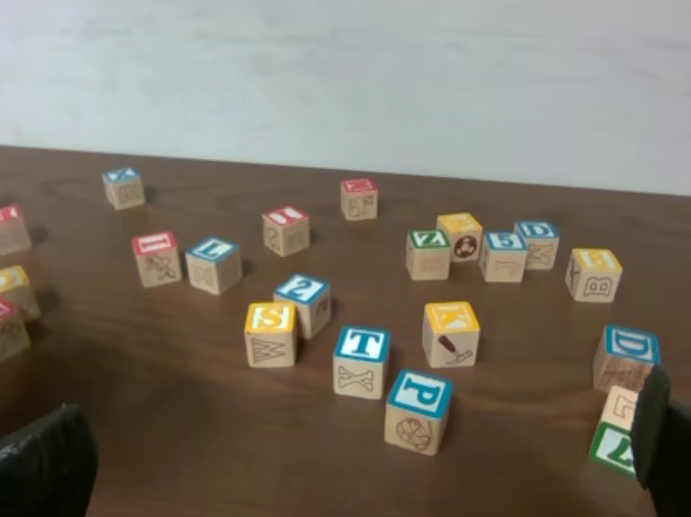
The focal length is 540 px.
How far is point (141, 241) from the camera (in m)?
0.418
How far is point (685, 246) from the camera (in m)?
0.500
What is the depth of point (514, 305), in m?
0.414
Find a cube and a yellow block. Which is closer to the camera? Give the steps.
Cube: pixel (420, 400), depth ≈ 28.3 cm
Yellow block: pixel (453, 318), depth ≈ 34.7 cm
Depths: 28.3 < 34.7
Closer: cube
